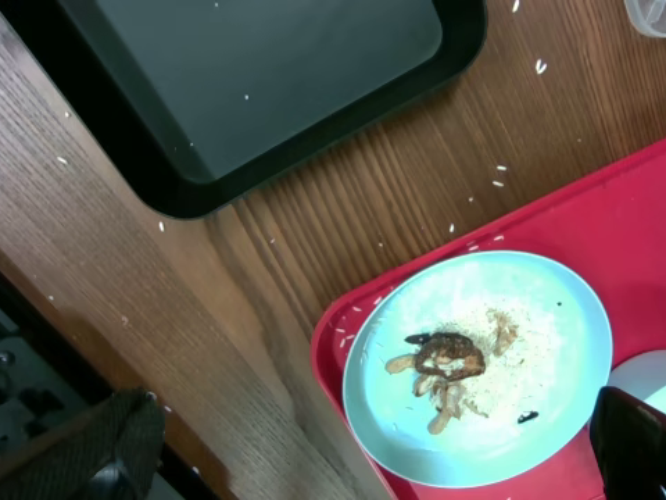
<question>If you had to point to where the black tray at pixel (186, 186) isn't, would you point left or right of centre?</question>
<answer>Right</answer>
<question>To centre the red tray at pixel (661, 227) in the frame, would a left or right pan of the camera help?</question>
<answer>Right</answer>
